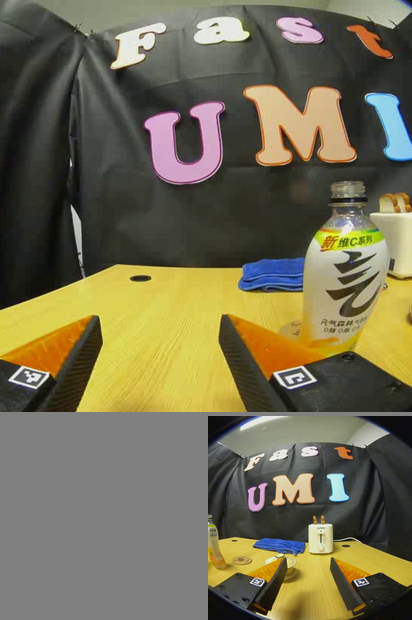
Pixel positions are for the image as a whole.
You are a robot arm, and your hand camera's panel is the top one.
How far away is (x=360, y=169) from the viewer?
0.723m

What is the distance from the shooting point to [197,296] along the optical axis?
0.459 m

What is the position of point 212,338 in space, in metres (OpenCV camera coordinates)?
(0.016, 0.202, 0.282)

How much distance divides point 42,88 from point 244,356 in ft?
3.656

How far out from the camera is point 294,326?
11.32 inches

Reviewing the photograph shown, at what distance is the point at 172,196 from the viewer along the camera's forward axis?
85.1 centimetres

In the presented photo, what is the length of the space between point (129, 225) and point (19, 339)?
2.096 feet

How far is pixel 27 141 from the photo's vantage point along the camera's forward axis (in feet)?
2.160

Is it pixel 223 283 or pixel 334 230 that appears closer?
pixel 334 230

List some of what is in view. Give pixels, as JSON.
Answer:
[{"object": "water bottle", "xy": [346, 270]}]

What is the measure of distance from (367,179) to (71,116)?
120.6 centimetres

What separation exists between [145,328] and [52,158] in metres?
0.791

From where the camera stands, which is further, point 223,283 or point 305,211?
point 305,211

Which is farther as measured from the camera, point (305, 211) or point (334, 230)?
point (305, 211)

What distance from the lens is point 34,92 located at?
67.7cm

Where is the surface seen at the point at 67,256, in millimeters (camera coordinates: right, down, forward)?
(-504, 214, 762)

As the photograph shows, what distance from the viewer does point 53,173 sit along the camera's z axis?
760mm

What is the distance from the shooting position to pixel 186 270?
2.312ft
